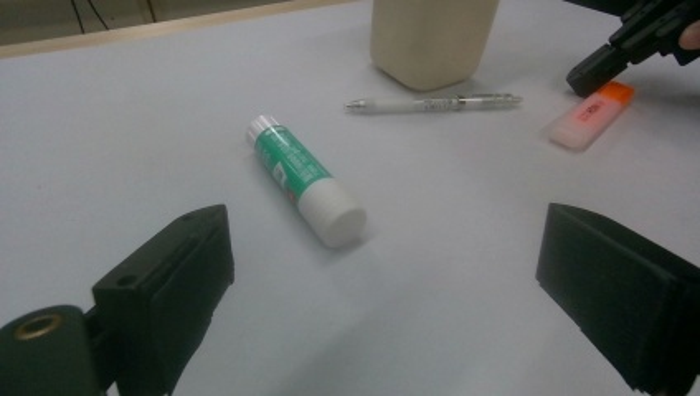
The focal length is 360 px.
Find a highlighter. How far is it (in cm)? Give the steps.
Position in the image: (591, 116)
Opposite edges: (581, 104), (605, 127)
Span in pixels = sqrt((605 - 581)**2 + (127 - 104)**2) = 33 px
Physical span ~ 2.6 cm
Depth = focal length * physical span / span in pixels = 360 * 2.6 / 33 = 28.4 cm
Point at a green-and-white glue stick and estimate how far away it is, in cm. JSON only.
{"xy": [306, 179], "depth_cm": 18.5}
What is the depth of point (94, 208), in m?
0.195
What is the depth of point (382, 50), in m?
0.305
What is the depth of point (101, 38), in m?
0.400
